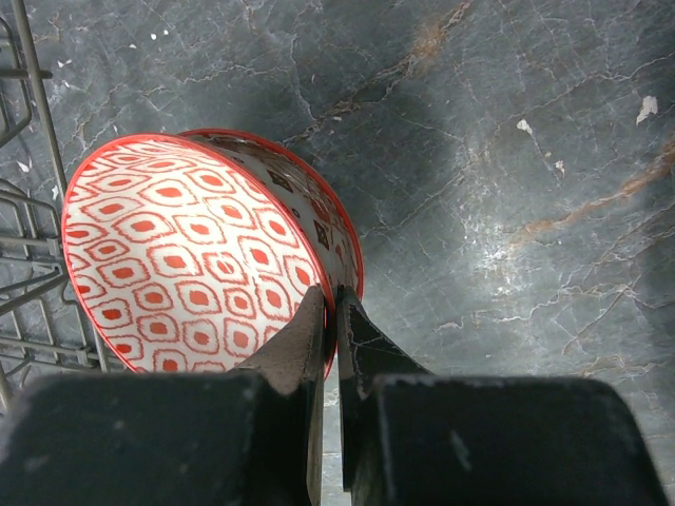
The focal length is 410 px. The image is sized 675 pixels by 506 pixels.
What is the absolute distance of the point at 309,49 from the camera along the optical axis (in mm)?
191

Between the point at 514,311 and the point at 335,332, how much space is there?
0.487 feet

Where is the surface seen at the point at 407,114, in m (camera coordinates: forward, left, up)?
(0.192, -0.033, 0.065)

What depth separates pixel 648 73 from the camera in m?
0.17

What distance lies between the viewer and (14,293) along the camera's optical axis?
29.2cm

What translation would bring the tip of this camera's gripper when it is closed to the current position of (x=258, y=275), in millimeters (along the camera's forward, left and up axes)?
(36, 33, 7)

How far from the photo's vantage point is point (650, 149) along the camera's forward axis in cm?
17.5

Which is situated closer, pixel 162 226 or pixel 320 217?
pixel 320 217

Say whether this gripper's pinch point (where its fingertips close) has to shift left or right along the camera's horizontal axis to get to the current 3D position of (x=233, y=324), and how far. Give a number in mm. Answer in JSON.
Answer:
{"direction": "left", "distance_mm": 46}

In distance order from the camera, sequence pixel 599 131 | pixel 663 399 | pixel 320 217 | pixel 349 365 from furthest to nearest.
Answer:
pixel 663 399 > pixel 599 131 > pixel 320 217 > pixel 349 365

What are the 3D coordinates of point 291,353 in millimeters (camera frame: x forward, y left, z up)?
(86, 10, -21)

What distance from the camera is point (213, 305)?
0.19 meters

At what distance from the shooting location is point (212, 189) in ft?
0.56

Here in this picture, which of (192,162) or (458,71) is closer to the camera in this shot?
(192,162)

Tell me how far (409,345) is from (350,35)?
163mm

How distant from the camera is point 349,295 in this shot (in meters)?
0.13

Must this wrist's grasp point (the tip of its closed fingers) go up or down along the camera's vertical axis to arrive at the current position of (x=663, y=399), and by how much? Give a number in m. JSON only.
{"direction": "down", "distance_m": 0.059}

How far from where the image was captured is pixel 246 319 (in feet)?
0.62

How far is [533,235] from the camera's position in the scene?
19.9cm

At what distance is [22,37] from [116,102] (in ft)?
0.15

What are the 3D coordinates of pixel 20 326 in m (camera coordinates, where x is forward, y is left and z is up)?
(0.304, 0.237, -0.054)

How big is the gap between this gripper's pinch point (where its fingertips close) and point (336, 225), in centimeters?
2.8

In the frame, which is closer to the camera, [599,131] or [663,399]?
[599,131]

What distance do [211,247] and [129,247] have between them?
0.112ft

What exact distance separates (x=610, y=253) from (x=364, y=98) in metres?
0.14

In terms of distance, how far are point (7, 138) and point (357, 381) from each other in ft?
0.83

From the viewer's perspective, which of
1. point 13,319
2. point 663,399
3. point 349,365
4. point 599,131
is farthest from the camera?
point 13,319
